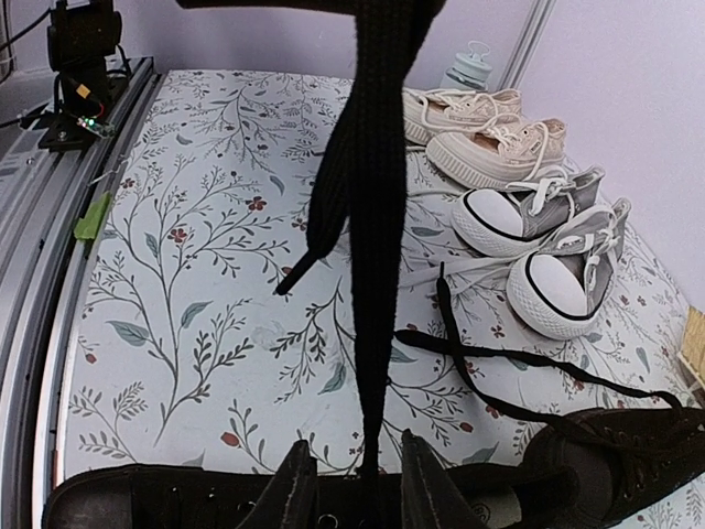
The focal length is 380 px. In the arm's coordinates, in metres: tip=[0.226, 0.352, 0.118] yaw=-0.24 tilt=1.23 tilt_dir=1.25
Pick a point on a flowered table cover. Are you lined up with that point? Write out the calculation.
Flowered table cover: at (206, 369)
Going straight down, the gripper lands at: (312, 504)
Gap right in the image ~ -0.069 m
Gap up in the image ~ 0.074 m
Image right, in the arm's axes = (cos(yaw), sin(yaw)) = (cos(-0.24), sin(-0.24)) = (0.971, -0.238)
Image up, in the arm's axes = (-sin(yaw), cos(yaw)) = (0.238, 0.971)
Move = gap right * image right + gap up * image up = -0.069 * (0.971, -0.238) + 0.074 * (0.238, 0.971) = (-0.049, 0.088) m
New position = tip + move = (0.226, 0.352) + (-0.049, 0.088) = (0.177, 0.440) m
Length of the move = sqrt((-0.049)**2 + 0.088**2) = 0.101 m
Lined up (within 0.02 m)? 0.101 >= 0.02, so no
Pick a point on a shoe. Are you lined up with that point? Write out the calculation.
Shoe: at (434, 112)
Going straight down, the gripper lands at: (312, 504)
Gap right in the image ~ 0.118 m
Gap up in the image ~ 0.414 m
Image right, in the arm's axes = (cos(yaw), sin(yaw)) = (cos(-0.24), sin(-0.24)) = (0.971, -0.238)
Image up, in the arm's axes = (-sin(yaw), cos(yaw)) = (0.238, 0.971)
Move = gap right * image right + gap up * image up = 0.118 * (0.971, -0.238) + 0.414 * (0.238, 0.971) = (0.213, 0.374) m
New position = tip + move = (0.226, 0.352) + (0.213, 0.374) = (0.439, 0.726) m
Length of the move = sqrt(0.213**2 + 0.374**2) = 0.430 m
Lined up (within 0.02 m)? 0.430 >= 0.02, so no
